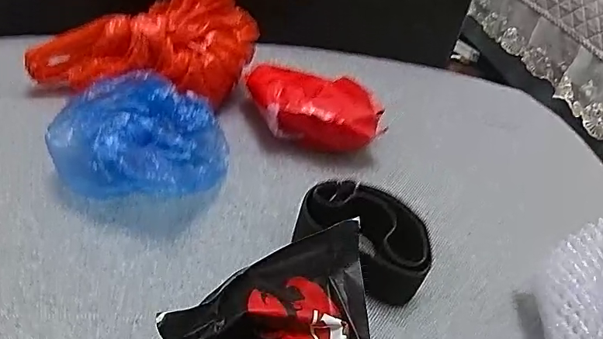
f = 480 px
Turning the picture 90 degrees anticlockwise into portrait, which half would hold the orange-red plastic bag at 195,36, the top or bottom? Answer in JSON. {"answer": "bottom"}
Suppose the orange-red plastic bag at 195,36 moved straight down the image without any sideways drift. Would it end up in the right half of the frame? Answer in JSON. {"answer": "no"}
